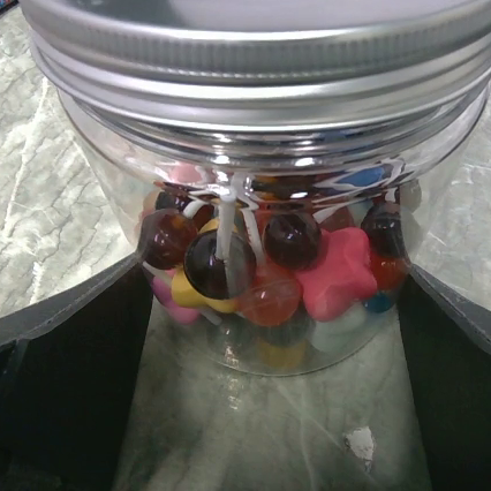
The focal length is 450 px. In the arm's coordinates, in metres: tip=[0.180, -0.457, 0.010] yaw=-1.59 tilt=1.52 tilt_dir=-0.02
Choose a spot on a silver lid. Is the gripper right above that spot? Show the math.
Silver lid: pixel (248, 35)
Where the gripper would land: (279, 270)
Error right in the picture ≈ -0.003 m
Error up in the picture ≈ -0.031 m (as if seen from straight overhead; perspective puts the point's pixel above the landing spot)
Picture right, in the arm's axes = (cos(yaw), sin(yaw)) = (cos(-1.59), sin(-1.59)) = (-0.019, -1.000)
Picture up, in the arm's axes = (-sin(yaw), cos(yaw)) = (1.000, -0.019)
Move = error right * picture right + error up * picture up = -0.003 * (-0.019, -1.000) + (-0.031) * (1.000, -0.019) = (-0.031, 0.004) m
New position = tip + move = (0.180, -0.457) + (-0.031, 0.004) = (0.149, -0.453) m
Length of the move = sqrt((-0.031)^2 + 0.004^2) = 0.031 m
Lined up (within 0.02 m)? 0.031 >= 0.02, so no
